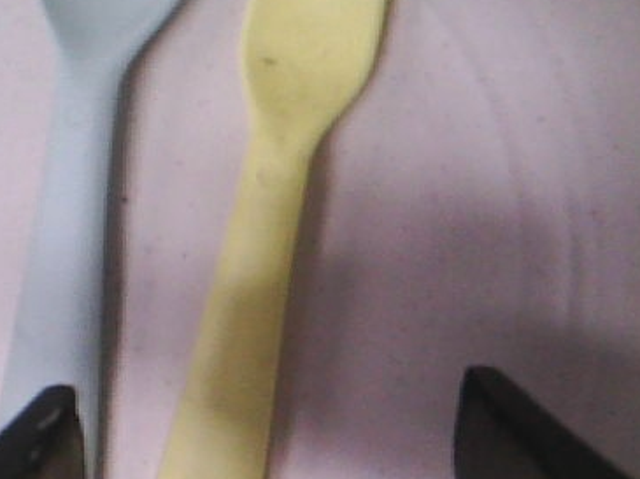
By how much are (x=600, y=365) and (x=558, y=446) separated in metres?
0.06

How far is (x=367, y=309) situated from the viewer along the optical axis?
15.9 centimetres

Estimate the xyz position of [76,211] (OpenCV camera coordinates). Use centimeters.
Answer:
(-4.4, -0.5, 15.4)

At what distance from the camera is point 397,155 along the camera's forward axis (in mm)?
157

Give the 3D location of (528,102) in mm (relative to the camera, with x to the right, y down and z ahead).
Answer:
(35, -23, 149)

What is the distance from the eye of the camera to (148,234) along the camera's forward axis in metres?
0.16

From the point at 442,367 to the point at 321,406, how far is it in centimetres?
2.3

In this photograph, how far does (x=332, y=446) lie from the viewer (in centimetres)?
16.1

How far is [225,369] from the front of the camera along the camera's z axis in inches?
6.09

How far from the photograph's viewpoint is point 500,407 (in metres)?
0.10

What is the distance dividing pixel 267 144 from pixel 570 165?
52 mm

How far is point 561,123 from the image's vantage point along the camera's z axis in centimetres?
14.7

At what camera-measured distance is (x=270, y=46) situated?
5.99 inches

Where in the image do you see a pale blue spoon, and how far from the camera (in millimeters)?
(99, 71), 153 millimeters

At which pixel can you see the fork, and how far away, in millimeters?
(270, 246), 154 millimeters

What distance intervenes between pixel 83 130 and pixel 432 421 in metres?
0.08
